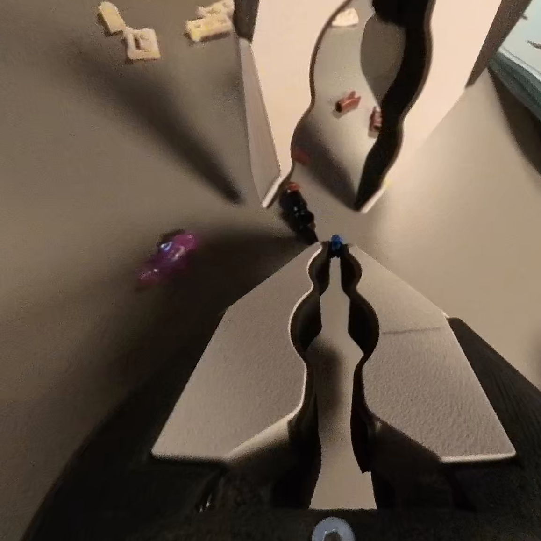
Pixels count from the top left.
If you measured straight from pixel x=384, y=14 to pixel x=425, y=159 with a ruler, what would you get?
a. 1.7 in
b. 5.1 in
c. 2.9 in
c

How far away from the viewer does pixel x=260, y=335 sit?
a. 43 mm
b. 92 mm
b

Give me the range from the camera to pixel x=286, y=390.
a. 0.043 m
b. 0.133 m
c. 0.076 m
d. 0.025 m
c

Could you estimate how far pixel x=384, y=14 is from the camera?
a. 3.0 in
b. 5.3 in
b

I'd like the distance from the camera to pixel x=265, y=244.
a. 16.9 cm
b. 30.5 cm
a

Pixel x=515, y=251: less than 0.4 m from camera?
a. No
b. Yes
b

